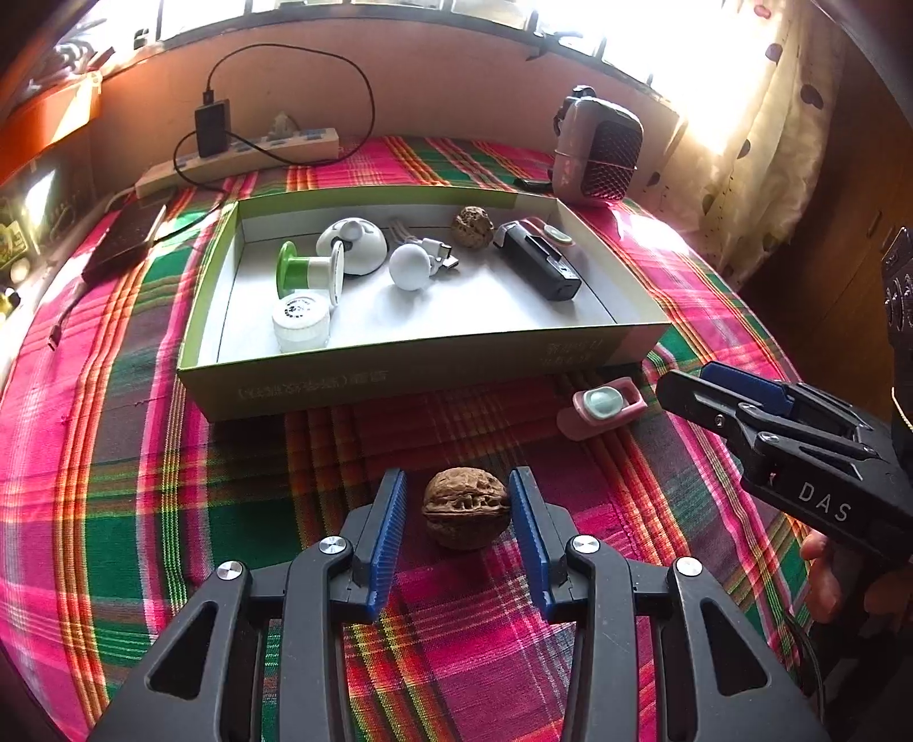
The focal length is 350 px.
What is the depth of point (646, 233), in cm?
35.6
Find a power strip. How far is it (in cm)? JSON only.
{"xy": [312, 145], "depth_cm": 29.6}
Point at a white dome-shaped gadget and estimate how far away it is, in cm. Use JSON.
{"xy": [363, 241], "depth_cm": 18.4}
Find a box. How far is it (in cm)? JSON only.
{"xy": [457, 338], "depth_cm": 12.8}
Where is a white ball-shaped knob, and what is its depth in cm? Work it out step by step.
Location: (410, 263)
Edge pixels: (388, 267), (430, 267)
Span in the image = 430 - 388 = 42 px
Actual span ~ 2.3 cm
Distance = focal length * actual span / span in the image = 350 * 2.3 / 42 = 19.2 cm
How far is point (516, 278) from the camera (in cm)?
22.0
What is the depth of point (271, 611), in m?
0.062
